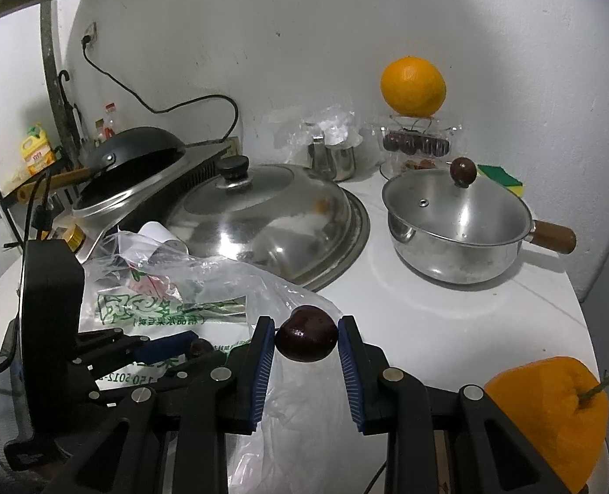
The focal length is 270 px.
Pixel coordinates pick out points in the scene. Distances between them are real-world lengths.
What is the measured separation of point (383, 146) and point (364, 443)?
1.247 feet

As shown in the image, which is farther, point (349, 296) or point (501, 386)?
point (349, 296)

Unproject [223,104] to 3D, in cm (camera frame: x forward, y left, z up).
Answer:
(55.8, 19.1, 34.1)

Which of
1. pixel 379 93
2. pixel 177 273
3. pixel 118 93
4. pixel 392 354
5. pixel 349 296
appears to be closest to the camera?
pixel 392 354

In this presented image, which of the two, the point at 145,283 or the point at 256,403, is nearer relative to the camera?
the point at 256,403

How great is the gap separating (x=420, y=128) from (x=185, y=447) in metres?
0.41

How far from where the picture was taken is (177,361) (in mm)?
208

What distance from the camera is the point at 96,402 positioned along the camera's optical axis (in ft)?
0.31

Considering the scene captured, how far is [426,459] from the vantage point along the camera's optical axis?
4.3 centimetres

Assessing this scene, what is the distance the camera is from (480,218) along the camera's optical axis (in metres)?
0.26

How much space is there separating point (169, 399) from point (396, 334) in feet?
0.61

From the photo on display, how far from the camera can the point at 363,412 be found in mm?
65

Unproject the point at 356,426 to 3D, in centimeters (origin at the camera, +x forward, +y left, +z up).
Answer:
(15.1, -3.5, -12.2)

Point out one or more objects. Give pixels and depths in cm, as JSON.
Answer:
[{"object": "black pan", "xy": [133, 151], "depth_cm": 45.4}, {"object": "large steel wok lid", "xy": [265, 211], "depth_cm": 29.6}, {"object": "sponge", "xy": [499, 176], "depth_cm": 38.3}, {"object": "steel cup", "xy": [335, 156], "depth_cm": 43.4}, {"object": "lidded steel saucepan", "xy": [453, 228], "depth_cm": 27.4}]

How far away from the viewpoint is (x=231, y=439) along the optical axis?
150mm

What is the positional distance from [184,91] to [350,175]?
1.610 feet

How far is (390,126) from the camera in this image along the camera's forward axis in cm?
35.6

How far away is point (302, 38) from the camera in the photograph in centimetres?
41.5
